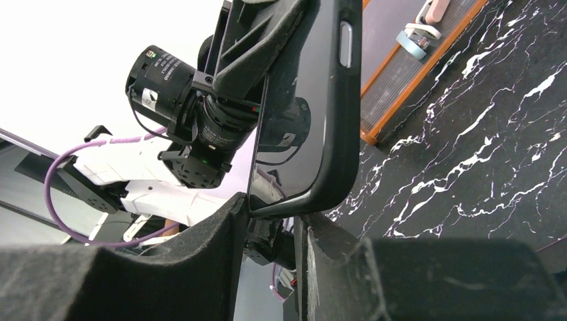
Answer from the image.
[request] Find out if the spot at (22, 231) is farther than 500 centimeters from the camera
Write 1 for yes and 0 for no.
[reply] 0
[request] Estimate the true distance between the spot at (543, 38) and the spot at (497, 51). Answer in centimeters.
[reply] about 5.3 centimeters
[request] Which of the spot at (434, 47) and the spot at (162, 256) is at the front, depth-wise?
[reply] the spot at (162, 256)
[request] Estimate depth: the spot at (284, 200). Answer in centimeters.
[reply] about 10.1 centimeters
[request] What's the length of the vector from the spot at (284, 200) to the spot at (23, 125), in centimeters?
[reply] about 91.4 centimeters
